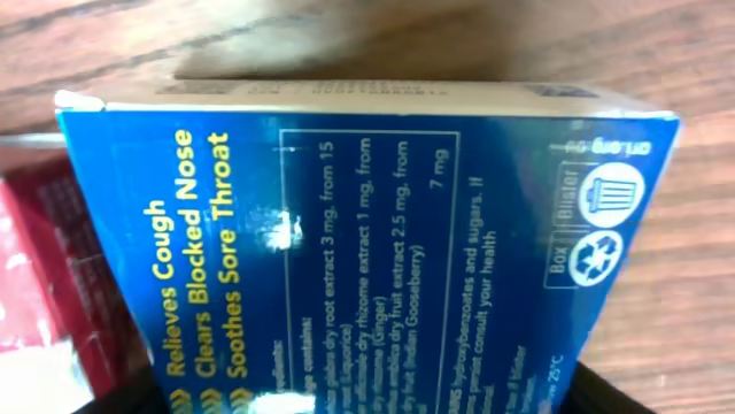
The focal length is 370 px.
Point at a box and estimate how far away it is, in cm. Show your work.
Pixel: (365, 231)
Edges: (104, 246), (629, 249)
Size in the image = sqrt((629 - 104)^2 + (249 - 246)^2) = 525 px
Real size: about 7.6 cm
Depth = focal length * real size / size in the image = 370 * 7.6 / 525 = 5.4 cm
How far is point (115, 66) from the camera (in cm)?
7.4
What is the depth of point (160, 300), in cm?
5.6
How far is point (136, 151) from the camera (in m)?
0.05
